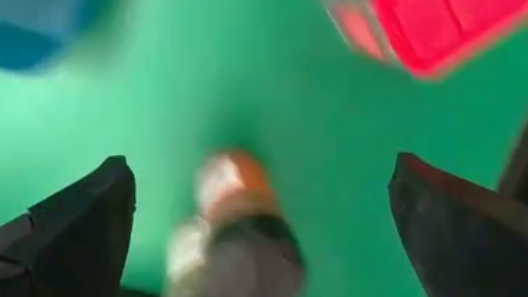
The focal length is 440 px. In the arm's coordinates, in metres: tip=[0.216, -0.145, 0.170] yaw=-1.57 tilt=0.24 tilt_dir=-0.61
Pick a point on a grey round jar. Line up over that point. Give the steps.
Grey round jar: pixel (238, 262)
Where the gripper would land: (201, 95)
Gap right in the picture ≈ 0.007 m
Gap up in the picture ≈ -0.062 m
Picture right, in the arm's axes = (cos(yaw), sin(yaw)) = (cos(-1.57), sin(-1.57)) = (0.001, -1.000)
Picture up, in the arm's axes = (-sin(yaw), cos(yaw)) = (1.000, 0.001)
Move = gap right × picture right + gap up × picture up = 0.007 × (0.001, -1.000) + (-0.062) × (1.000, 0.001) = (-0.062, -0.007) m
New position = tip + move = (0.216, -0.145) + (-0.062, -0.007) = (0.154, -0.152) m
Distance to move = √((-0.062)² + (-0.007)²) = 0.062 m
Already lined up (within 0.02 m)? 0.062 ≥ 0.02, so no
